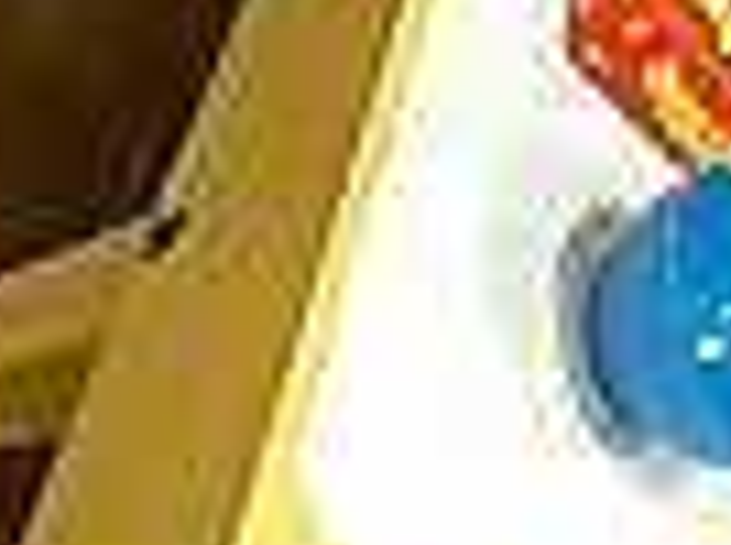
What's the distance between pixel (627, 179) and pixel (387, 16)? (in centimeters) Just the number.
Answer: 20.2
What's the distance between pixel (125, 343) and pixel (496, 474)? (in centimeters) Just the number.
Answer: 16.8
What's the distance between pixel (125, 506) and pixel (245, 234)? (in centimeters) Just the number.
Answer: 11.7
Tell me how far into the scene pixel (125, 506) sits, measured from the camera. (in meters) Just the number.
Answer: 0.347
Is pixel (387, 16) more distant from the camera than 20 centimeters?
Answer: Yes.
